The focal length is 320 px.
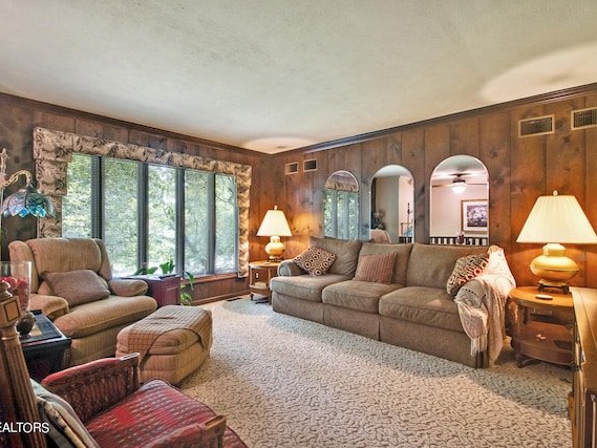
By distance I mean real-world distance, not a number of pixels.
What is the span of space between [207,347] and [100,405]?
1.37 meters

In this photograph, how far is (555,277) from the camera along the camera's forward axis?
2.85 meters

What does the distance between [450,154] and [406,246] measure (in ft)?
3.91

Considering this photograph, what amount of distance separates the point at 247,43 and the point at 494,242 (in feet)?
10.4

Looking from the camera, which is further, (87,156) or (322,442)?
(87,156)

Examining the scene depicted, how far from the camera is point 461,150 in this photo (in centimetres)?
378

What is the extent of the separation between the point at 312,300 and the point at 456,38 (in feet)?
9.52

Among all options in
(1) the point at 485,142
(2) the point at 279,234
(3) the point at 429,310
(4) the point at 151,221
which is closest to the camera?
(3) the point at 429,310

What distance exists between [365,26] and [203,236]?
3696 mm

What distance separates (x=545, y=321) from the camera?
9.28 feet

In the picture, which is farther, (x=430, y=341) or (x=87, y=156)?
(x=87, y=156)

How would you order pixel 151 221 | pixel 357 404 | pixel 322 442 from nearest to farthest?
1. pixel 322 442
2. pixel 357 404
3. pixel 151 221

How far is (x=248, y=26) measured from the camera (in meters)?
2.07

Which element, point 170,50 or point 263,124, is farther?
point 263,124

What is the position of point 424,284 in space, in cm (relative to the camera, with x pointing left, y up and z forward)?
(-138, -67, 360)

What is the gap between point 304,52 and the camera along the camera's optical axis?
2.40m

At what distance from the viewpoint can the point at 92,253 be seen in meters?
3.34

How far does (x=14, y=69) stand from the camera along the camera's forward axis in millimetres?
2608

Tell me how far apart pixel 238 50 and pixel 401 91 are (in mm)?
1622

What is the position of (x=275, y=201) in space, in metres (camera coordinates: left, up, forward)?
(0.42, 0.39, 5.78)

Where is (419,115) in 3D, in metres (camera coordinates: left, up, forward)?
(-1.41, 1.27, 3.83)

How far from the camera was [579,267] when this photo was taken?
10.1 ft

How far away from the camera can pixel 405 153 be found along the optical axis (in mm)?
4235
